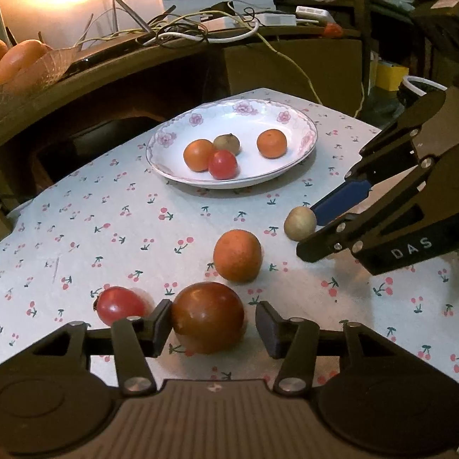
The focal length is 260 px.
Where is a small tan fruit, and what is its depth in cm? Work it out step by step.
Pixel: (300, 222)
Edge pixels: (285, 233), (314, 213)
Size in pixels = √((314 − 285)² + (233 − 213)²) = 35 px
Actual size ≈ 2.6 cm
Distance from the camera = focal length × actual size / size in pixels = 260 × 2.6 / 35 = 19.3 cm
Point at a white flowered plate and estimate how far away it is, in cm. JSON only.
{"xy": [297, 117], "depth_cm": 26.7}
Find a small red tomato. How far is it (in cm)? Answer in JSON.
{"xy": [118, 305], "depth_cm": 15.8}
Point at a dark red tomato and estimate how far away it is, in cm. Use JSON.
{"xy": [207, 316], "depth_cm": 12.7}
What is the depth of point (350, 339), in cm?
7.9
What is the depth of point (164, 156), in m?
0.273
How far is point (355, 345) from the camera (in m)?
0.074
